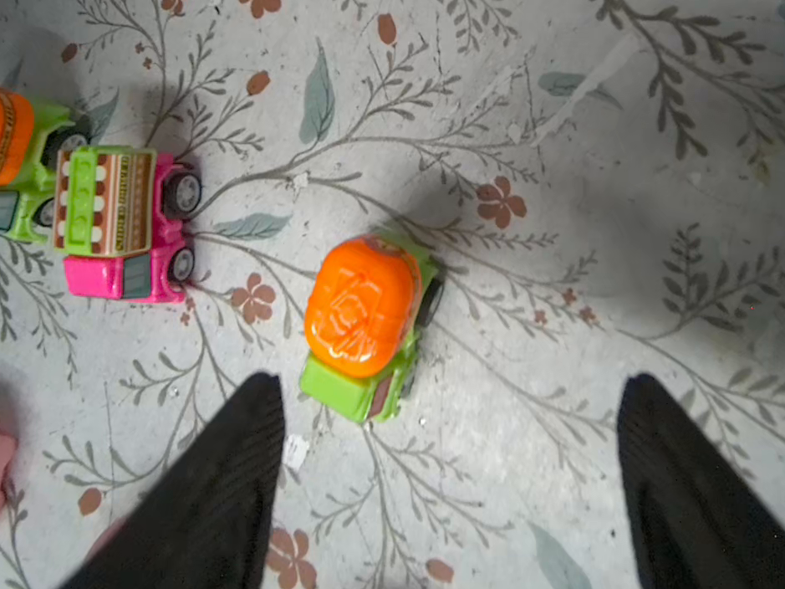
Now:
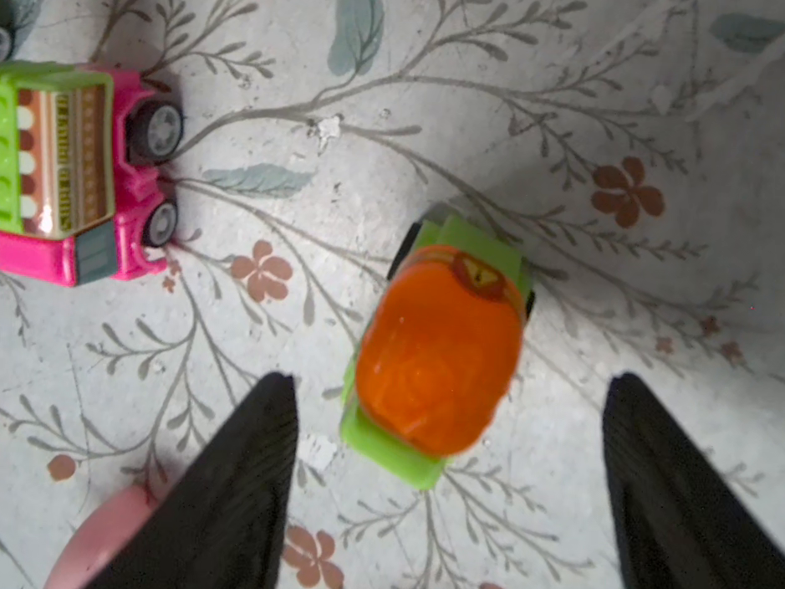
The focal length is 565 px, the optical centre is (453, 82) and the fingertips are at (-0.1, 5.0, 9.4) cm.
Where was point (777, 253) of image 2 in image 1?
[605, 233]
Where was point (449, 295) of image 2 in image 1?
[362, 256]
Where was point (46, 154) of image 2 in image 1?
[111, 196]
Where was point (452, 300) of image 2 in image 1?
[364, 259]
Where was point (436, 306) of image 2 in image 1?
[353, 263]
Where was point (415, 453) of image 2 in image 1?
[344, 380]
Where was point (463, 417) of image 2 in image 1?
[373, 336]
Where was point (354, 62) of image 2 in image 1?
[316, 133]
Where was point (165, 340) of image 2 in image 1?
[180, 367]
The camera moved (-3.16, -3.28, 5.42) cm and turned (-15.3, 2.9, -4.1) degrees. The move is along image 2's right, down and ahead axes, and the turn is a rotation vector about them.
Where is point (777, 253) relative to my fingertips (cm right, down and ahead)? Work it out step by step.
In image 1: (605, 233)
Lens distortion: small
Corrected for the turn = (605, 233) rotated by (15.3, -2.9, 4.1) degrees = (564, 87)
Shift in x = 564 − 777 = -213 px
Pixels from centre = 564 − 453 = 111 px
Depth = (focal length × move right − pixels from centre × move ahead) / shift = (565 × (-3.16) − 111 × 5.42) / (-213) = (-1785.4 − 601.62) / (-213) = -2387.02 / (-213) = 11.2 cm
Right of the camera ≈ 6.5 cm
Down from the camera ≈ 3.2 cm
From the fingertips = (right, down, depth) − fingertips = (6.5, 3.2, 11.2) − (-0.1, 5.0, 9.4) = (6.6, -1.8, 1.8) cm
Between the fingers? no
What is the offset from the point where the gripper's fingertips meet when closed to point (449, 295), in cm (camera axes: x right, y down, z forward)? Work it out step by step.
In image 1: (362, 256)
Lens distortion: small
Corrected for the turn = (362, 256) rotated by (15.3, -2.9, 4.1) degrees = (330, 93)
Shift in y = 93 − 295 = -202 px
Pixels from centre = 93 − 82 = 11 px
Depth = (focal length × move down − pixels from centre × move ahead) / shift = (565 × (-3.28) − 11 × 5.42) / (-202) = (-1853.2 − 59.62) / (-202) = -1912.82 / (-202) = 9.5 cm
Right of the camera ≈ -0.1 cm
Down from the camera ≈ 3.3 cm
From the fingertips = (right, down, depth) − fingertips = (-0.1, 3.3, 9.5) − (-0.1, 5.0, 9.4) = (0.0, -1.7, 0.1) cm
Between the fingers? maybe
